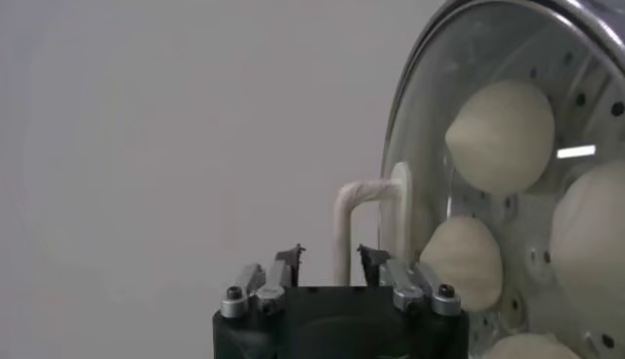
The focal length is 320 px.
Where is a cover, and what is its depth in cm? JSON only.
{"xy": [430, 117], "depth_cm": 28.2}
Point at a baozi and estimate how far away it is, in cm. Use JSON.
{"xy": [503, 131], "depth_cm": 20.2}
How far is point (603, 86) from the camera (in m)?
0.174
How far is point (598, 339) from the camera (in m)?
0.174
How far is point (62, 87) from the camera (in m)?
0.488
